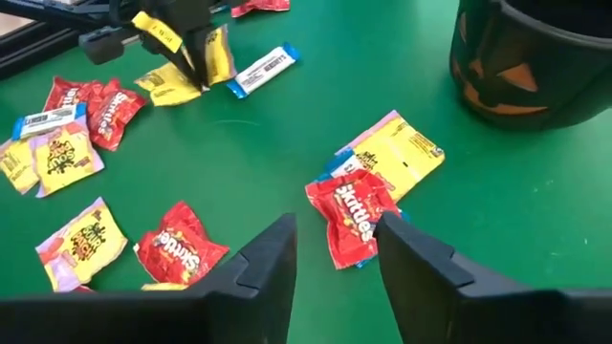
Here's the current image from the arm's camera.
Query: If a gripper meant to grasp the rightmost of the red packet near (351, 200) or the yellow candy packet near (86, 245) in the image slipped onto the other one, which did it end up grasping?
a) the red packet
b) the yellow candy packet
Result: b
Query: After trading the spots of the red packet near (351, 200) and the yellow candy packet near (86, 245), which way would the yellow candy packet near (86, 245) have moved in the picture, left or right?
a) left
b) right
Result: b
